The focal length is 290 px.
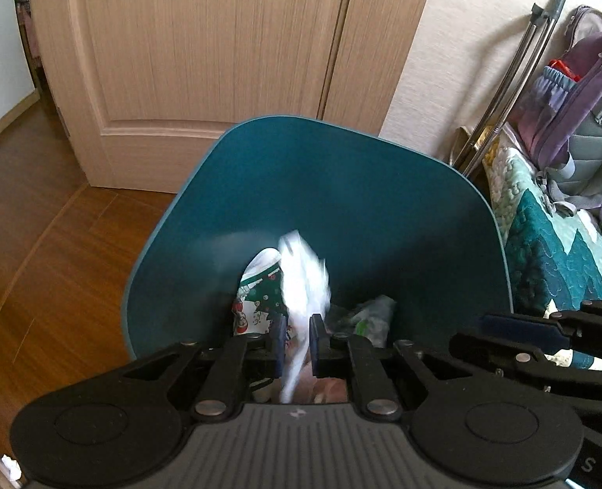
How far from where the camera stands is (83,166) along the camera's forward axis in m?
0.652

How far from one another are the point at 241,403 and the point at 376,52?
1.750 ft

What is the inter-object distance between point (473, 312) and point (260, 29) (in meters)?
0.508

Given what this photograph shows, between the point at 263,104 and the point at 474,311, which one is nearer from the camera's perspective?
the point at 474,311

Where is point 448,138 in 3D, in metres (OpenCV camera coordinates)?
(0.356, -0.259, 0.614)

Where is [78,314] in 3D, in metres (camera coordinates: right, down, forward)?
(-0.525, 0.162, 0.535)

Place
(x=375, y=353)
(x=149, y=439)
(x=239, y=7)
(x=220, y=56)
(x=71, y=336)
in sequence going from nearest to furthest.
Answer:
(x=149, y=439) → (x=375, y=353) → (x=239, y=7) → (x=220, y=56) → (x=71, y=336)

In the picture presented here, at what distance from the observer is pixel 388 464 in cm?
4.1

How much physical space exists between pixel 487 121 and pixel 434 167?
39.0cm

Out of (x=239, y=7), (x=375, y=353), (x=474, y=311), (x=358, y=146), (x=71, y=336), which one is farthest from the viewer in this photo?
(x=71, y=336)

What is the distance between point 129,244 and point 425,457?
76.4cm

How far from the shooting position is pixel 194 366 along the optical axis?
0.261ft

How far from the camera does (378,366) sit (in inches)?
3.01

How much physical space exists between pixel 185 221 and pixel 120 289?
544 millimetres

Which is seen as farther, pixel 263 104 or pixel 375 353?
pixel 263 104

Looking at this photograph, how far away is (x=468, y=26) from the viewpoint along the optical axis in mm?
384

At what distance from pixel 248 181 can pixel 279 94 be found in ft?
1.152

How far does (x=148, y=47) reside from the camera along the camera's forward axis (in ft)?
1.348

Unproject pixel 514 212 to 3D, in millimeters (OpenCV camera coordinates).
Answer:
(344, -53, 380)

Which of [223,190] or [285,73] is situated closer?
[223,190]

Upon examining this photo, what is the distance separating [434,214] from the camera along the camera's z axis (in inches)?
10.10

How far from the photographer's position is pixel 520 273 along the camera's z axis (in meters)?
0.326

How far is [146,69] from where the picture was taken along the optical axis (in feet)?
1.478
